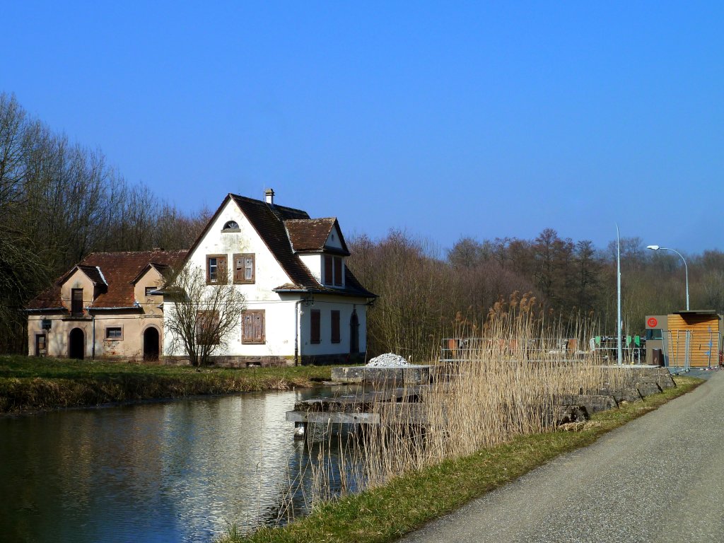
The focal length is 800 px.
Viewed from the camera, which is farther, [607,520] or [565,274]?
[565,274]

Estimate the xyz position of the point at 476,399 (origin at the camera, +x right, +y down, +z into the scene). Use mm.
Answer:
(1872, 2091, 13062)

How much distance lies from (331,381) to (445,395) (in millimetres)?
15421

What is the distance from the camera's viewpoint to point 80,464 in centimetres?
1320

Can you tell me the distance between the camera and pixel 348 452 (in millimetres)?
13781

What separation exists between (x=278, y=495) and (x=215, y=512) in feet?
3.61

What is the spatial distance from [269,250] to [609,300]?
29.8 meters

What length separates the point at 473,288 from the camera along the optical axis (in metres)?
53.8

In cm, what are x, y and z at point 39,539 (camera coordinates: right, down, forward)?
(-356, 296, 885)

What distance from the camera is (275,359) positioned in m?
35.5

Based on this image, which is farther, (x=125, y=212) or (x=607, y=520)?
(x=125, y=212)

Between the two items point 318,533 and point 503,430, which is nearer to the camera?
point 318,533

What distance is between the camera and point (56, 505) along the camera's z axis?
10.4 meters

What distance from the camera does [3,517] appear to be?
9844mm

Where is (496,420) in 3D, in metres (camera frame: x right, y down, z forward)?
(2.18, 2.41, 12.98)

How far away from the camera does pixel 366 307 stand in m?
41.8

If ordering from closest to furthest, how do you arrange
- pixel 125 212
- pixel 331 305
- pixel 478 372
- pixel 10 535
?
1. pixel 10 535
2. pixel 478 372
3. pixel 331 305
4. pixel 125 212

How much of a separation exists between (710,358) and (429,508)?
92.8ft

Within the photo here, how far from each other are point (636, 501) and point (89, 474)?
8.27 metres

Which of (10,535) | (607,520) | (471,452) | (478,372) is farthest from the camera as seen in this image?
(478,372)

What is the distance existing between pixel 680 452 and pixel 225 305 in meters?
26.1

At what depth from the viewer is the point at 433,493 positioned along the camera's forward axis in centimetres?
852

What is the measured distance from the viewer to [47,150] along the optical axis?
4775 centimetres
